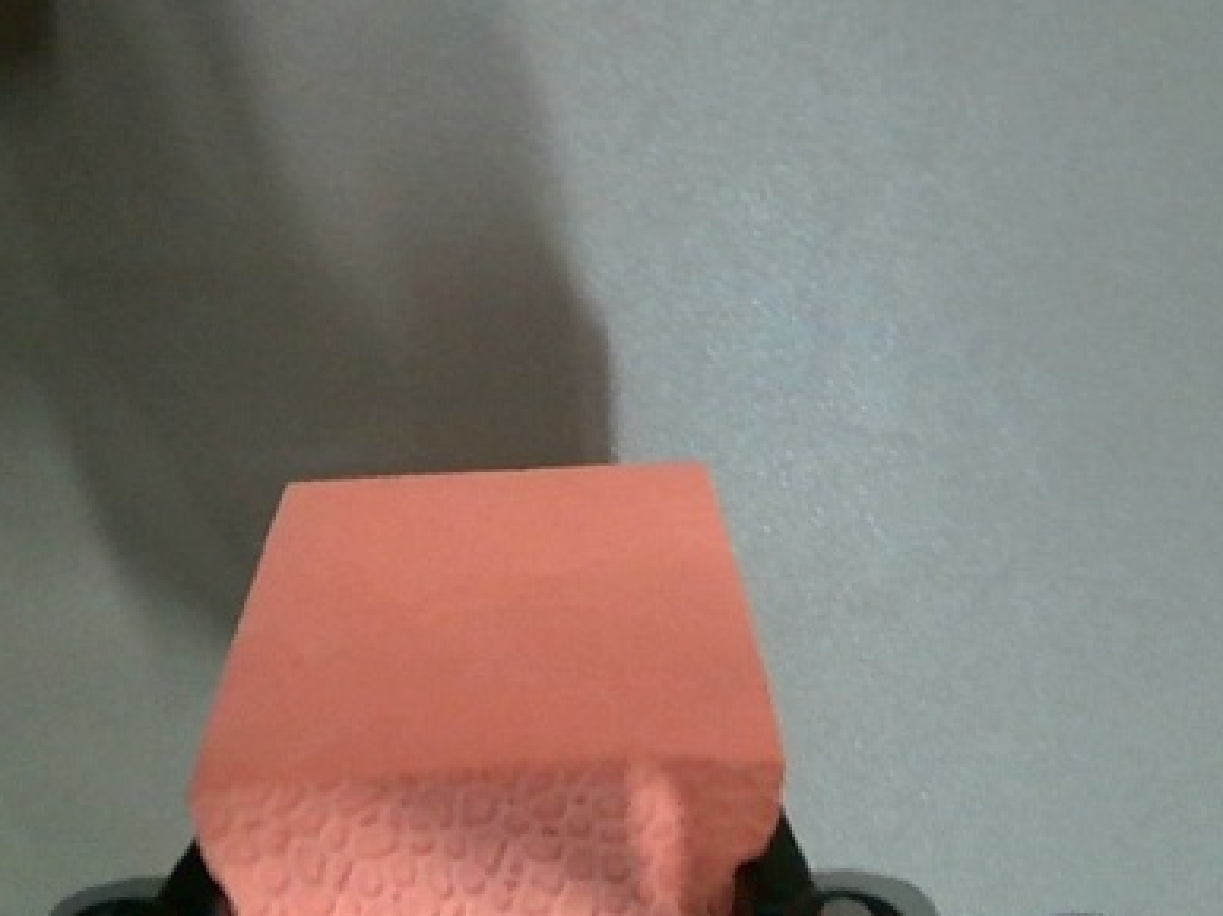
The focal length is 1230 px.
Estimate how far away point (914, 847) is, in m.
0.238
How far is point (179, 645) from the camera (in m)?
0.203
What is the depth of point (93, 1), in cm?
17.0
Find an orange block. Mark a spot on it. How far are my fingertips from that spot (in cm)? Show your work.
Where the fingertips would meet: pixel (506, 800), depth ≈ 16.4 cm
Orange block: pixel (492, 774), depth ≈ 11.9 cm
Forward = object depth − fingertip depth = 11.9 − 16.4 = -4.5 cm
Right of the fingertips ≈ 0.2 cm
Down from the fingertips ≈ -1.9 cm
Total distance = √(forward² + right² + down²) = √((-4.5)² + 0.2² + (-1.9)²) = 4.9 cm
